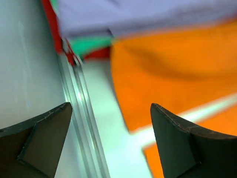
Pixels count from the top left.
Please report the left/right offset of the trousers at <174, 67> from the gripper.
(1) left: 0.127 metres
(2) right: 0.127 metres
2

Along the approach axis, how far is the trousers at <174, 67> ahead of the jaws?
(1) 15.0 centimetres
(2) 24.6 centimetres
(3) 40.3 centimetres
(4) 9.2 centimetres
1

